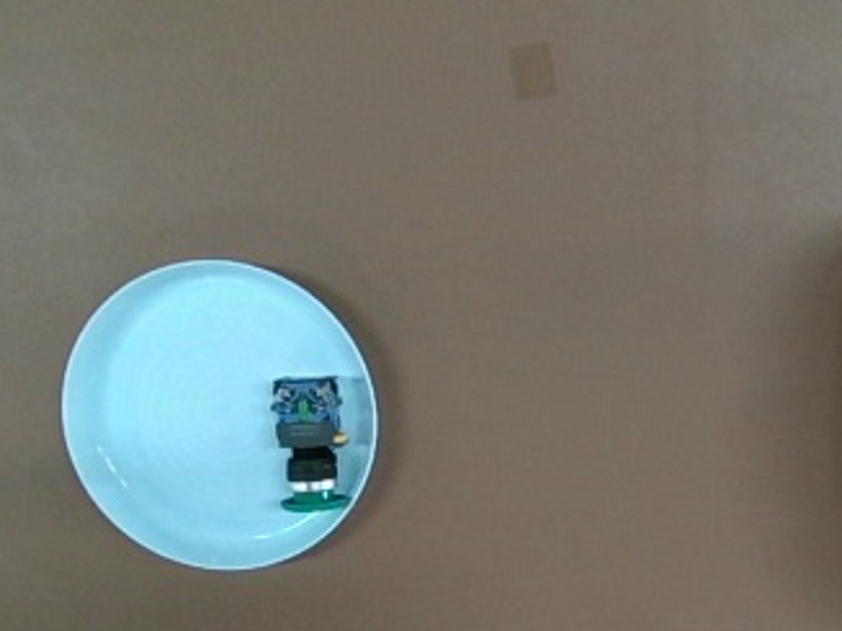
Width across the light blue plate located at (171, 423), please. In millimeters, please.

186

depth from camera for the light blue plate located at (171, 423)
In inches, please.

23.7

